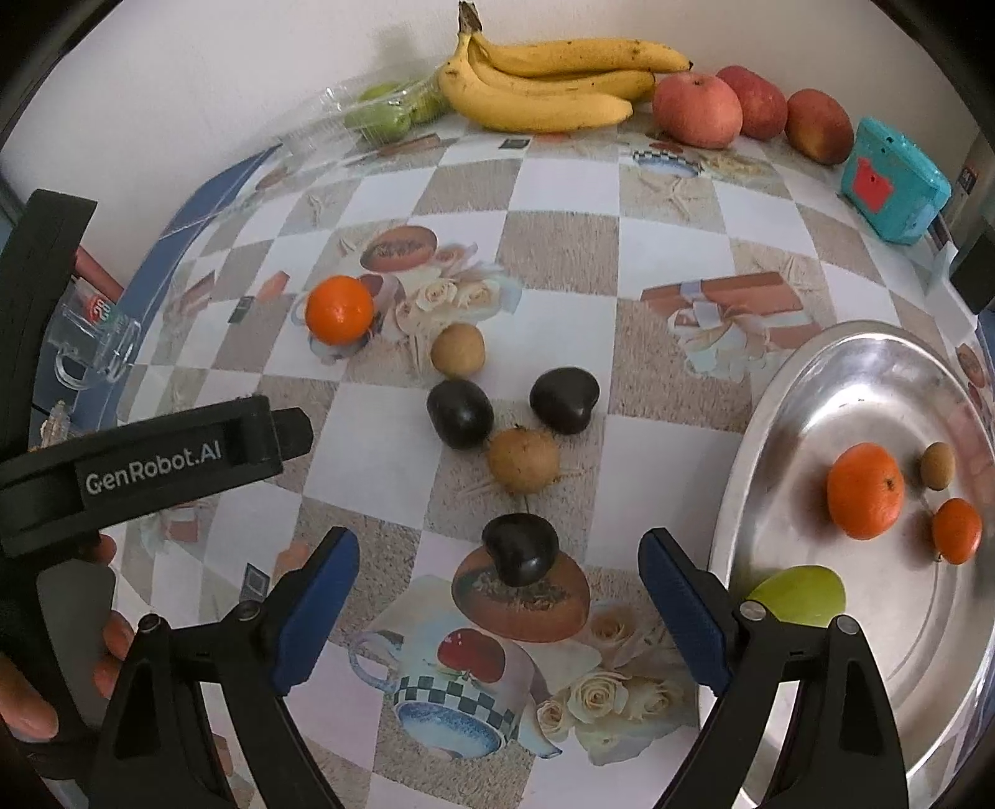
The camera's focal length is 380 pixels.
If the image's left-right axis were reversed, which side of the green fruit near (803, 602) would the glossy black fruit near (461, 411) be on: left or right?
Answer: right
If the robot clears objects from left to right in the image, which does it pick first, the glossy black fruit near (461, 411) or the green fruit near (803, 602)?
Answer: the glossy black fruit
